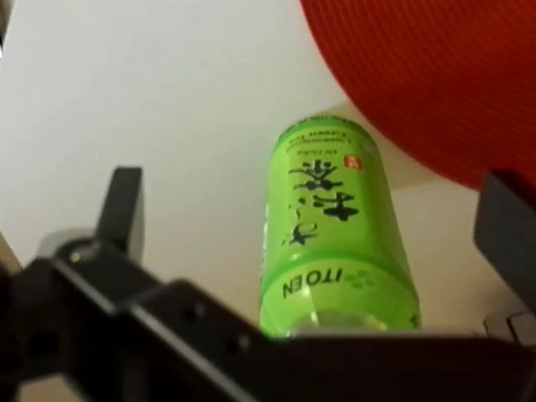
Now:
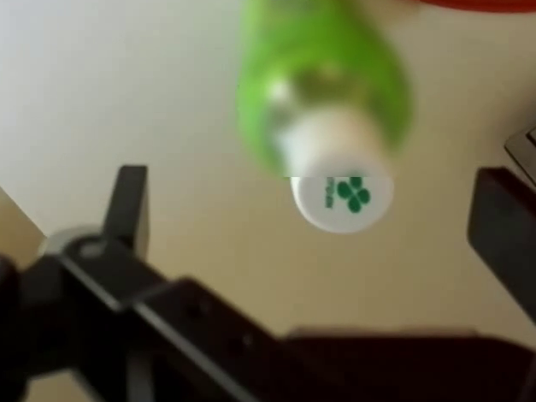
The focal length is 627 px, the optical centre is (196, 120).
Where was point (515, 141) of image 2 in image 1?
[493, 319]
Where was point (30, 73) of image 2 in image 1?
[55, 144]
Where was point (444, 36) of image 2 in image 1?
[452, 208]
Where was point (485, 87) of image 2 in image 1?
[479, 259]
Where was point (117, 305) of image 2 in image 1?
on the gripper
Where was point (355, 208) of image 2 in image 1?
out of view
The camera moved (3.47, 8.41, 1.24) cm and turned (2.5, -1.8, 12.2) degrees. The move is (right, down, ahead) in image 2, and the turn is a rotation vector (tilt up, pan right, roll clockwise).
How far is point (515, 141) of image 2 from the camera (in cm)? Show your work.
In image 1: (493, 319)
Lens distortion: small
Without the rotation = (493, 319) rotated by (-2.5, 1.8, -12.2) degrees = (561, 281)
Parallax in y = 281 − 141 = 140 px
Pixels from centre = 281 − 120 = 161 px
Depth = (focal length × move down − pixels from centre × move ahead) / parallax = (627 × 8.41 − 161 × 1.24) / 140 = (5273.07 − 199.64) / 140 = 5073.43 / 140 = 36.2 cm
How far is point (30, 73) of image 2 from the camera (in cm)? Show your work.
In image 1: (55, 144)
Lens distortion: small
Without the rotation = (55, 144) rotated by (-2.5, 1.8, -12.2) degrees = (86, 198)
Parallax in y = 198 − 73 = 125 px
Pixels from centre = 198 − 120 = 78 px
Depth = (focal length × move down − pixels from centre × move ahead) / parallax = (627 × 8.41 − 78 × 1.24) / 125 = (5273.07 − 96.72) / 125 = 5176.35 / 125 = 41.4 cm
